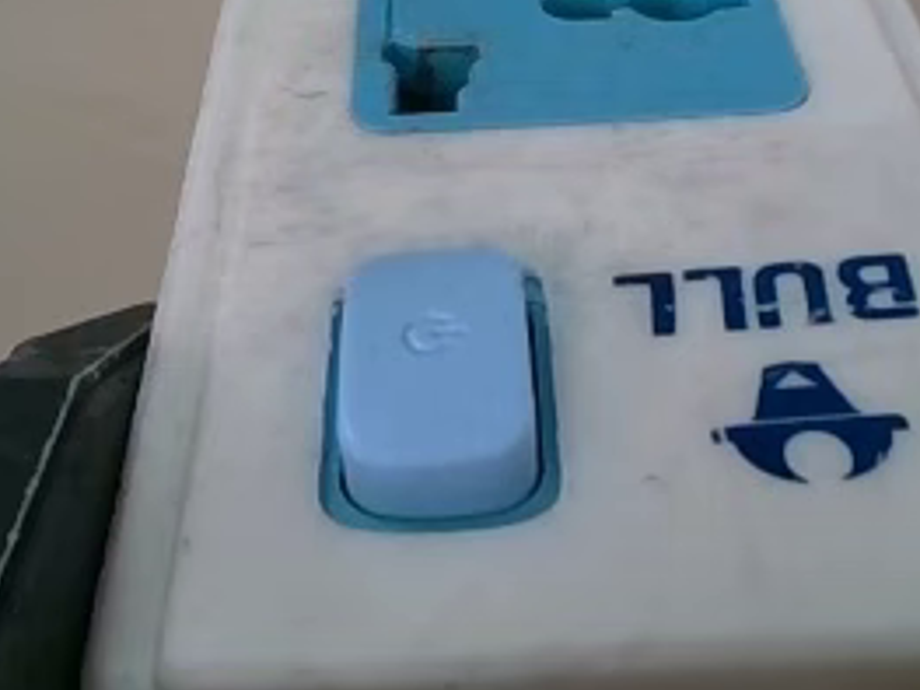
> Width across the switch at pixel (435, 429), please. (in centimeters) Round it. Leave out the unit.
1
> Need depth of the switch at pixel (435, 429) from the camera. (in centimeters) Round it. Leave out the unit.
7
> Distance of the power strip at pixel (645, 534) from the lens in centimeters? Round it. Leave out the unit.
7
